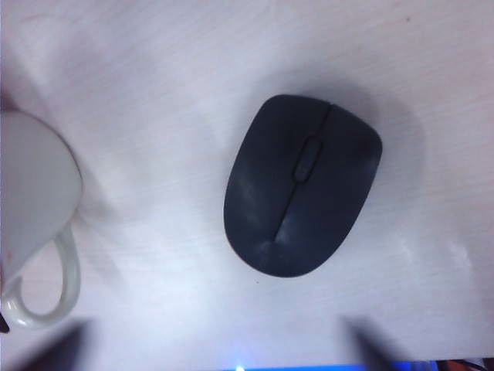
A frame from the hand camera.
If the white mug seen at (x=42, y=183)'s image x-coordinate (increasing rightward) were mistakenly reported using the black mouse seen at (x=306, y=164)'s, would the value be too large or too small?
too large
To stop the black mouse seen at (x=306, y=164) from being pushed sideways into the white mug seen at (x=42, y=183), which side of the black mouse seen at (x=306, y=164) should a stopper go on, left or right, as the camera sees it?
left
